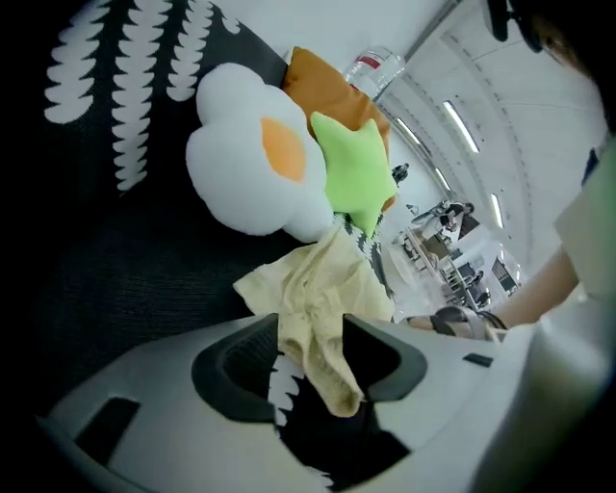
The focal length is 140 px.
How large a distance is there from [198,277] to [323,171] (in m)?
0.327

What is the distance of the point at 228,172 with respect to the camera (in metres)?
0.130

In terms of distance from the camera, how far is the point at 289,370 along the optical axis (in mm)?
121

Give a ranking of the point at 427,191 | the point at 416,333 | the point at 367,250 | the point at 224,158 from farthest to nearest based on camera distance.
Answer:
the point at 427,191
the point at 367,250
the point at 224,158
the point at 416,333

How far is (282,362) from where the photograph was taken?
12.3 centimetres

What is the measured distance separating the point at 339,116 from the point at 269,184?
338 mm

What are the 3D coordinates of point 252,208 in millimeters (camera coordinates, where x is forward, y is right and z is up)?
(156, -66, 42)

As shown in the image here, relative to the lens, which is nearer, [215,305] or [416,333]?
[416,333]

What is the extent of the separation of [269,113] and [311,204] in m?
0.185

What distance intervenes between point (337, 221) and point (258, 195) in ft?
0.853

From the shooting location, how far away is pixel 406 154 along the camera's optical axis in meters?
3.966

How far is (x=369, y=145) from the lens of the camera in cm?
32.2

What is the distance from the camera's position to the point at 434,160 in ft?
12.143

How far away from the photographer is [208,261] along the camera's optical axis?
0.149 m

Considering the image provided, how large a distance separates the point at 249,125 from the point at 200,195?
0.402ft

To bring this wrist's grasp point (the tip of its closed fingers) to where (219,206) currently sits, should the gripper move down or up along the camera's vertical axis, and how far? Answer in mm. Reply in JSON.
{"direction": "up", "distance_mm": 94}

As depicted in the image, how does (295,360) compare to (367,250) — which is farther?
(367,250)

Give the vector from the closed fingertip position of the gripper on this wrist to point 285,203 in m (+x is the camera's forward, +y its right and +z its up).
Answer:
(0.084, -0.043, 0.111)

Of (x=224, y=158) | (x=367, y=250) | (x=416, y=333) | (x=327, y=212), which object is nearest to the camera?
(x=416, y=333)

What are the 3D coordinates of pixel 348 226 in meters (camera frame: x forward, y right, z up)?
(0.409, 0.109, 0.054)

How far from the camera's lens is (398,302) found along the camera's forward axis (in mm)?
1165

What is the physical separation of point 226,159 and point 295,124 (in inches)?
8.53

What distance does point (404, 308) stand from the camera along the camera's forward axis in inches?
48.74

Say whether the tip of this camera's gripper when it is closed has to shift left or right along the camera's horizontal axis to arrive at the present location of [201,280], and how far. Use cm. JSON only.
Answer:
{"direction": "left", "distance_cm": 12.6}

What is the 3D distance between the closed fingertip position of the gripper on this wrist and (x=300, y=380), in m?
0.099

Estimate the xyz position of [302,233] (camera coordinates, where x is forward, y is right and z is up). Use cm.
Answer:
(22.5, -1.3, 1.9)

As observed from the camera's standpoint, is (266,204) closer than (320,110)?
Yes
